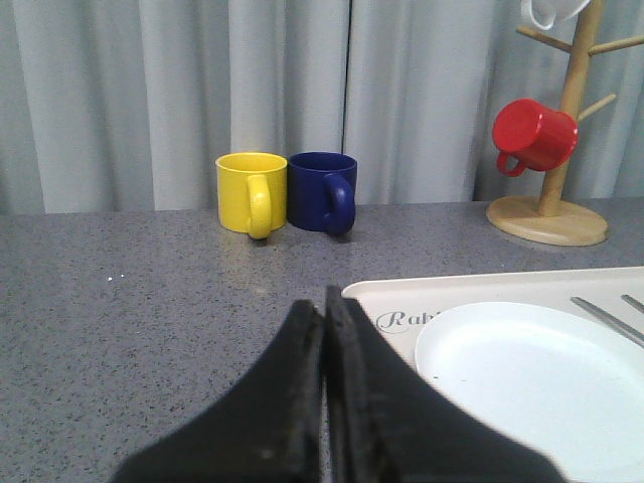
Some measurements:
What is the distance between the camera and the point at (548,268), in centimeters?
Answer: About 55.0 centimeters
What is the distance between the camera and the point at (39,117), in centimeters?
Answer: About 60.5 centimeters
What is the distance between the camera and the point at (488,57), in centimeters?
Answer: About 65.5 centimeters
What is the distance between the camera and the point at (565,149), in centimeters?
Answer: About 57.3 centimeters
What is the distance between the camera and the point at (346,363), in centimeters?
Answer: About 9.2 centimeters
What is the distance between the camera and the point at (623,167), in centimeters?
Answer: About 78.0 centimeters
